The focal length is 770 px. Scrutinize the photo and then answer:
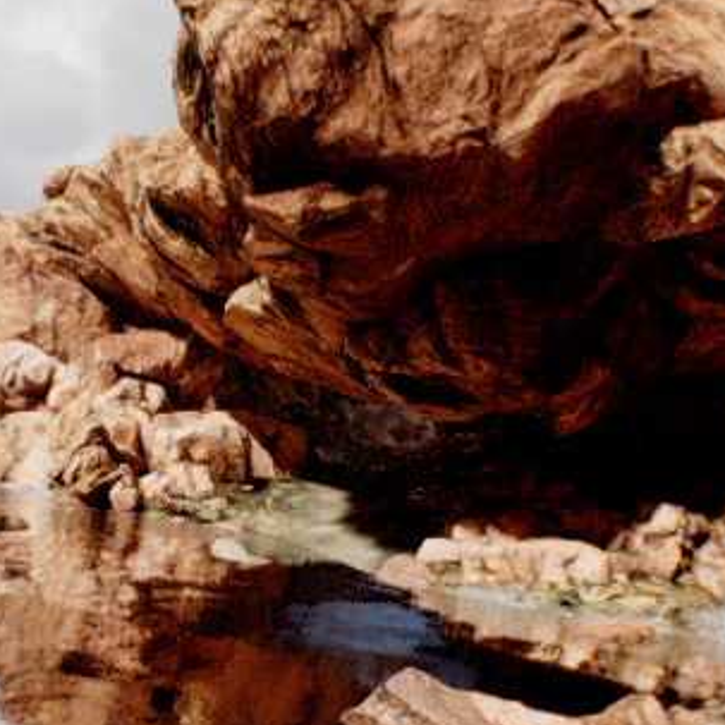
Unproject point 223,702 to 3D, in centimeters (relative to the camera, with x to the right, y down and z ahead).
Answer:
(-373, 924, 1949)

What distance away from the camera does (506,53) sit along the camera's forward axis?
36.1 meters

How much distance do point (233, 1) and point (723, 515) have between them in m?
39.9

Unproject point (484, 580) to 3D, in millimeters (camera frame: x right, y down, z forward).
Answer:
(6892, 12893, 45607)

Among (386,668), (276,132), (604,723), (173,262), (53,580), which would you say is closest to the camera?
(604,723)

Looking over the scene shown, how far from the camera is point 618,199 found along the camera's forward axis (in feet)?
137

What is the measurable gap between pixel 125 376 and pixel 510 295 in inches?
1544

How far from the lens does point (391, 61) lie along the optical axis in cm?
3677

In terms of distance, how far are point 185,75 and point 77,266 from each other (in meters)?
39.1

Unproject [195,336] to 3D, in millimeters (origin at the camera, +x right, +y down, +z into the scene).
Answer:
(-17653, -2616, 78956)

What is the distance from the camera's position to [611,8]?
131ft

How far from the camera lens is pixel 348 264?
4171cm

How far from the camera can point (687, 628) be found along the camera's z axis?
142 ft

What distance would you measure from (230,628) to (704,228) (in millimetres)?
29819

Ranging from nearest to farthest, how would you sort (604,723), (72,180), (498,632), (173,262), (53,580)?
1. (604,723)
2. (53,580)
3. (498,632)
4. (173,262)
5. (72,180)

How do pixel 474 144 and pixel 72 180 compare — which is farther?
pixel 72 180

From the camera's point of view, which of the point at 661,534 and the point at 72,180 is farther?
the point at 72,180

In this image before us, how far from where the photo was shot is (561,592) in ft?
147

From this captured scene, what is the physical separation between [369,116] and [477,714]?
88.9ft

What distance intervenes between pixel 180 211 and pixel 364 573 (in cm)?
3182

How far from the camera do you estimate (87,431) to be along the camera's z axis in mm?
57611

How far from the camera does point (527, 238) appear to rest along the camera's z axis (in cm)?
4300

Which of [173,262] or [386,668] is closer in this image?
[386,668]
